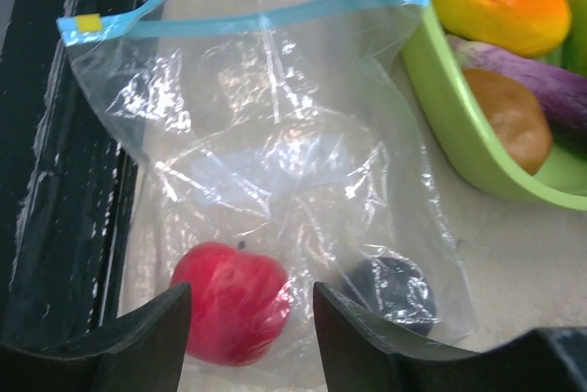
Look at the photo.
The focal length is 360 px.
Query: How far forward of the tool tip is the red apple near x=236, y=278, along the tool axis? Roughly is fine.
Result: about 0.03 meters
Query: How far does the bag near x=250, y=104 lie from the point of view of this shot? Roughly is fine.
Result: about 0.29 meters
